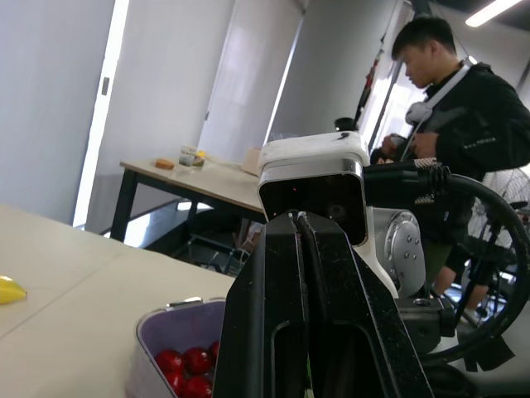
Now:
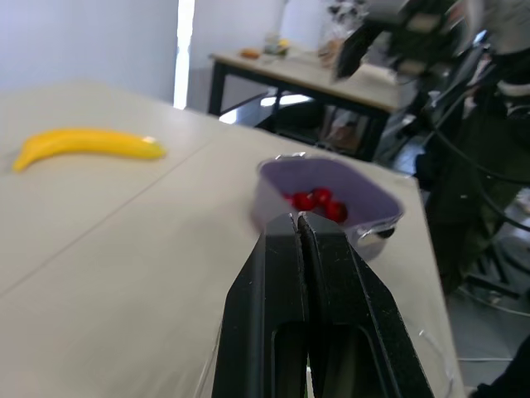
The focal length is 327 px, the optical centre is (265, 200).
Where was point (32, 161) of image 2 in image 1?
out of view
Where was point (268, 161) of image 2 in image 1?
[154, 313]
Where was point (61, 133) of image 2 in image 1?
out of view
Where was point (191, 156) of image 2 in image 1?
[64, 294]
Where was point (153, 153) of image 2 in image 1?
[5, 296]
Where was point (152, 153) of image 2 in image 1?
[4, 296]
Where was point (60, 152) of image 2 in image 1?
out of view
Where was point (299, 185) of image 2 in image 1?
[194, 336]
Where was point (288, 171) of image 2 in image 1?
[180, 321]
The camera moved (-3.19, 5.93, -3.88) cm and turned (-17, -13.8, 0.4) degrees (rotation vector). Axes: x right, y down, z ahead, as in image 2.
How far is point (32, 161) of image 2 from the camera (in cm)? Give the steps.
Match in image 1: out of view, so can't triangulate
Depth by eye ≈ 41.6 cm
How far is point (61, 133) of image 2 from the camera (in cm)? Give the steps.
Match in image 1: out of view, so can't triangulate
Depth by eye ≈ 44.3 cm
